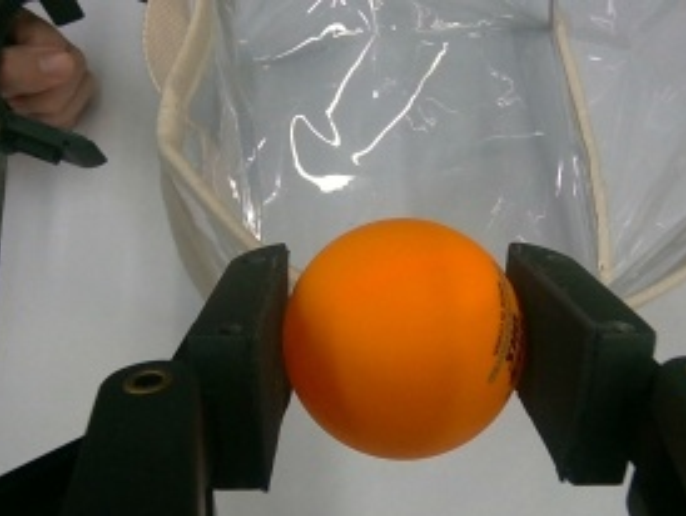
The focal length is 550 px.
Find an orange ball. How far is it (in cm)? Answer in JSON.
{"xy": [401, 321], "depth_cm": 8.8}
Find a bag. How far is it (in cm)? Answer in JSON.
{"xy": [592, 129], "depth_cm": 35.8}
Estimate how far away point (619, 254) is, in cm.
33.7
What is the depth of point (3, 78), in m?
0.293
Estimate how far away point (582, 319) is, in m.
0.079
